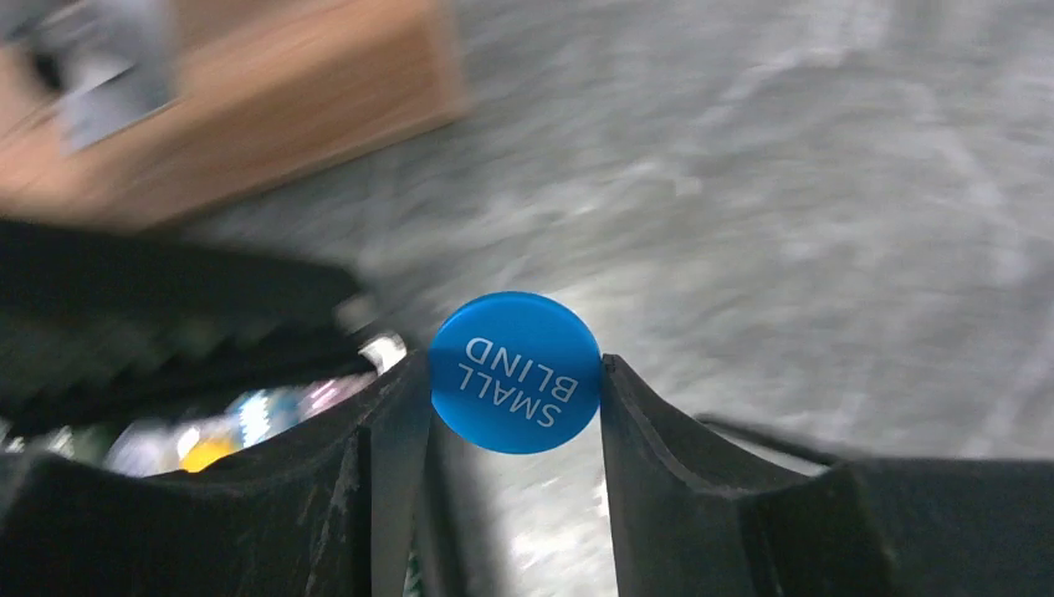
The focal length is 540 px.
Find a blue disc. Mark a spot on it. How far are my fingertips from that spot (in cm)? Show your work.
Where the fingertips would meet: pixel (516, 364), depth: about 14.9 cm
Blue disc: pixel (513, 353), depth: about 14.6 cm
Forward = object depth - fingertip depth = 14.6 - 14.9 = -0.3 cm
Right of the fingertips: about 0.0 cm
Down from the fingertips: about -0.3 cm
Total distance = sqrt(forward^2 + right^2 + down^2) = sqrt((-0.3)^2 + 0.0^2 + (-0.3)^2) = 0.4 cm
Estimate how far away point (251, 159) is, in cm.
30.1
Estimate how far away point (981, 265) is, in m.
0.200
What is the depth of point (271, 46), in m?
0.297
